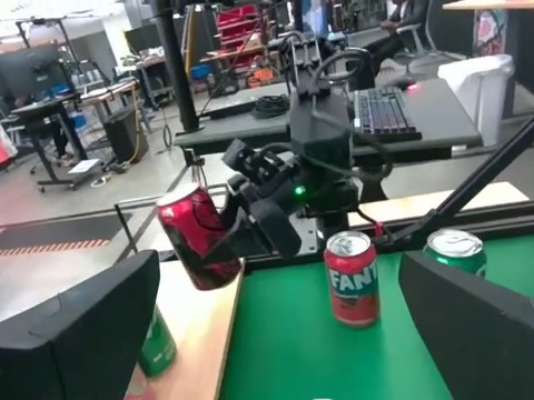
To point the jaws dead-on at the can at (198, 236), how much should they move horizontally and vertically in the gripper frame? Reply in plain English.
The gripper should go 0.067 metres to the left and 0.118 metres down.
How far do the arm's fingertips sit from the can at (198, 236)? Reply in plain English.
0.304 metres.
